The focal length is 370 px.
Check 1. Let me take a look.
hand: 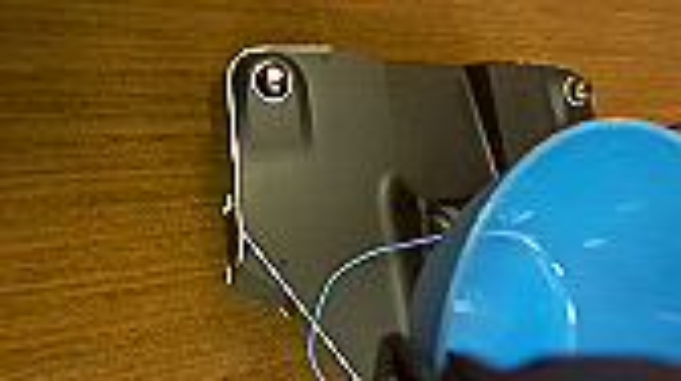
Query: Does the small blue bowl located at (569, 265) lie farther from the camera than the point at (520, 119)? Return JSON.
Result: {"result": false}
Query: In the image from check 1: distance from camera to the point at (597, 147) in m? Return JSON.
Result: {"result_m": 0.140}
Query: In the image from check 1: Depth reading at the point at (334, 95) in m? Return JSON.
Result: {"result_m": 0.505}
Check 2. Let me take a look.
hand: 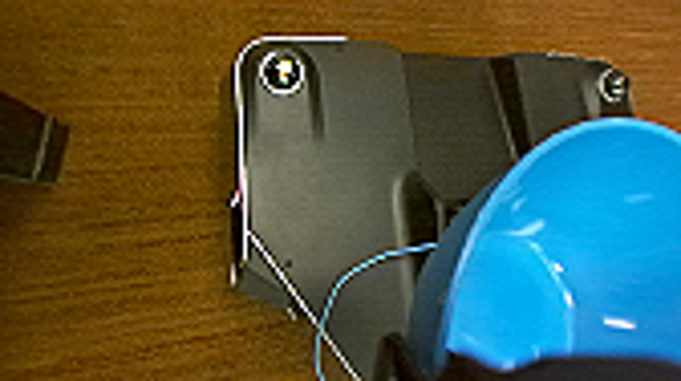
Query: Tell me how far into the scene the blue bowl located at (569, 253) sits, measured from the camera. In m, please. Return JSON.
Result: {"result_m": 0.181}
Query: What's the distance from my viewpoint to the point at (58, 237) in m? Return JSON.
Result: {"result_m": 0.639}
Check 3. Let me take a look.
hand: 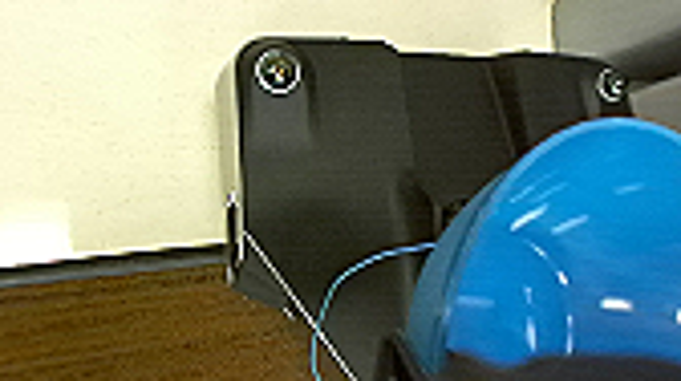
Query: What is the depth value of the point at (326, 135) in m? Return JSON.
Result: {"result_m": 0.458}
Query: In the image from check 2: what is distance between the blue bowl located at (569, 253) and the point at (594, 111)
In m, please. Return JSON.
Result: {"result_m": 0.540}
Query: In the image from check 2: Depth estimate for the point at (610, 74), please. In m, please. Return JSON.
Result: {"result_m": 0.605}
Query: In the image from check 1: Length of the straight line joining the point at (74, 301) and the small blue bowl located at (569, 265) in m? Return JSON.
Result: {"result_m": 0.779}
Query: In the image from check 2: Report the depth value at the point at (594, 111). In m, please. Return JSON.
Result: {"result_m": 0.600}
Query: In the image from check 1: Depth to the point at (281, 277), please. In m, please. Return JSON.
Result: {"result_m": 0.434}
